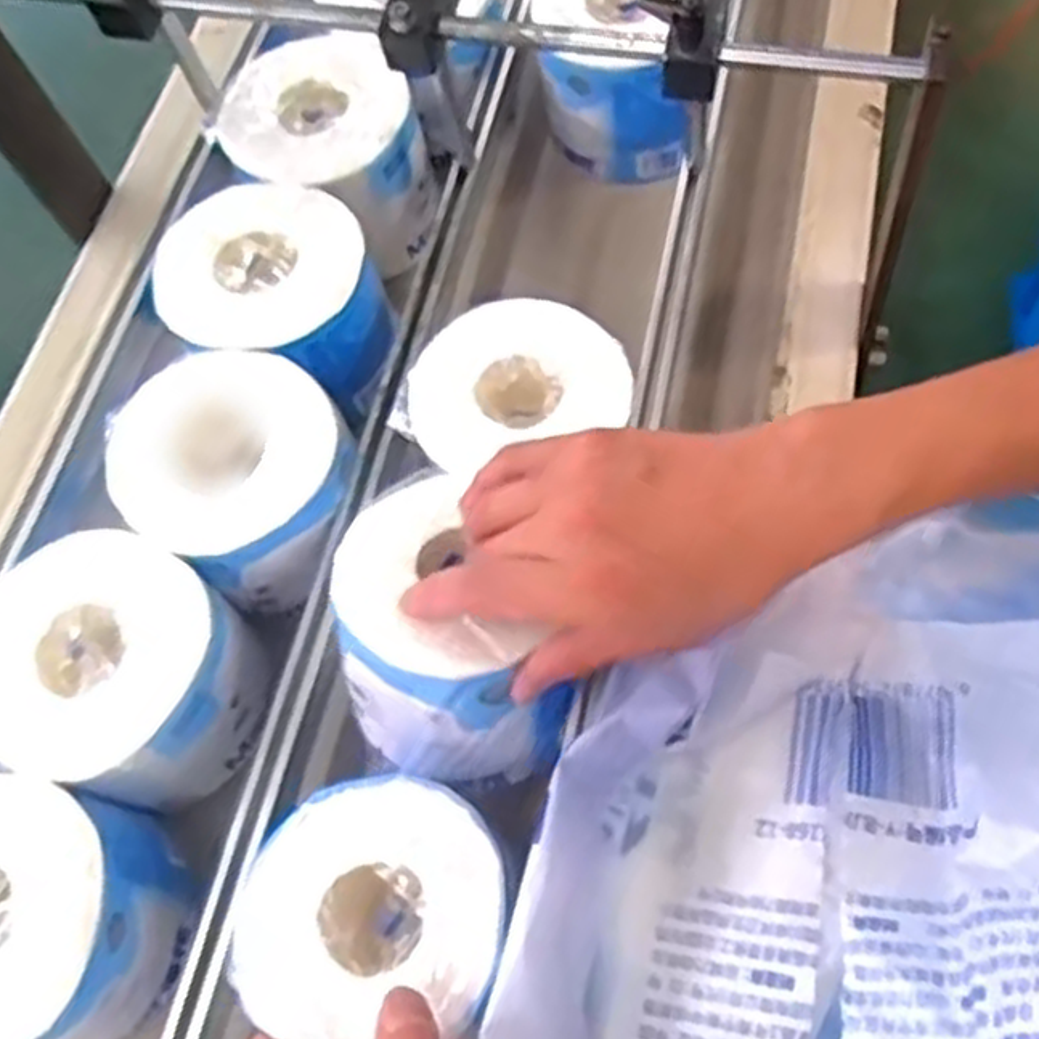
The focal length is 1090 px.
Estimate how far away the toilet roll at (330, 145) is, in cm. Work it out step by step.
Edge pixels: (241, 67), (435, 213)
Physical span: about 15.1 cm
Apparent span = sqrt((435 - 241)^2 + (213 - 67)^2) = 243 px
Depth = focal length * physical span / apparent span = 1090 * 15.1 / 243 = 67.7 cm
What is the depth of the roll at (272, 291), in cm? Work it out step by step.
Edge pixels: (166, 230), (391, 347)
Physical span: about 14.6 cm
Apparent span = sqrt((391 - 166)^2 + (347 - 230)^2) = 254 px
Depth = focal length * physical span / apparent span = 1090 * 14.6 / 254 = 62.7 cm
